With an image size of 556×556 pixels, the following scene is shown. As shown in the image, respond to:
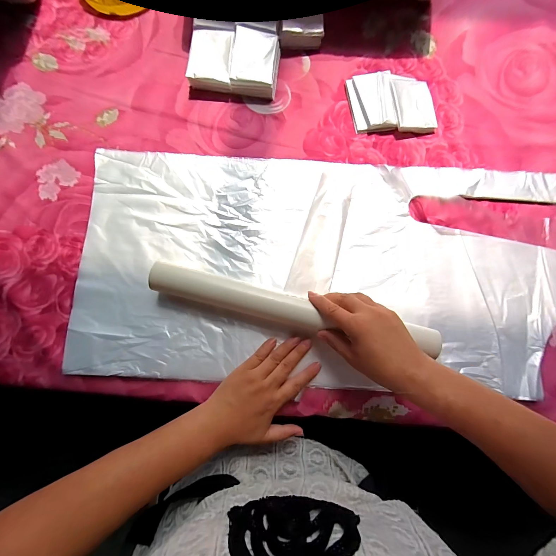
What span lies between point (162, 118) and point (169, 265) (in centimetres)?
23.4

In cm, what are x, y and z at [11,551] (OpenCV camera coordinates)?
(-19.6, 20.1, 20.1)

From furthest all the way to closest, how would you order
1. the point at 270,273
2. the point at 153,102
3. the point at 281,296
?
1. the point at 153,102
2. the point at 270,273
3. the point at 281,296

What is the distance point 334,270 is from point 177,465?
0.284m

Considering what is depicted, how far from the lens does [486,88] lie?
417mm

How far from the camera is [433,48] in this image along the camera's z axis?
0.424 metres

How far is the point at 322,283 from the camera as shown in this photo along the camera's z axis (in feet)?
1.196

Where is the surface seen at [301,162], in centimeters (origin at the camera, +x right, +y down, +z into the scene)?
(3.4, -16.6, 38.9)

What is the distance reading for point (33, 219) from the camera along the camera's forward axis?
37.4cm

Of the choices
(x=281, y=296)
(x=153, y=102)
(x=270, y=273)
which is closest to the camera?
(x=281, y=296)

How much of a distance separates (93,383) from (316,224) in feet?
1.169

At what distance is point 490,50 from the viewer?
1.393 ft

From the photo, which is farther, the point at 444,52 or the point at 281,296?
the point at 444,52

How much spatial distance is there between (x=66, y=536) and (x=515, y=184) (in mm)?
631

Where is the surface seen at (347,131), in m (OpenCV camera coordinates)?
(0.103, -0.218, 0.404)

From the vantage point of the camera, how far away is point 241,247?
37.5 cm

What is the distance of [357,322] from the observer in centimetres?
28.6

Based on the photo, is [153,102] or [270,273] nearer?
[270,273]

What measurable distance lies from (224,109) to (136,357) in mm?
373

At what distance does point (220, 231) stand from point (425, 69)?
0.401 metres

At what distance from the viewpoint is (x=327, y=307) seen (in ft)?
1.017

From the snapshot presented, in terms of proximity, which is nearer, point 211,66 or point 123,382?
point 123,382

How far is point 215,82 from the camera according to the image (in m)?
0.401
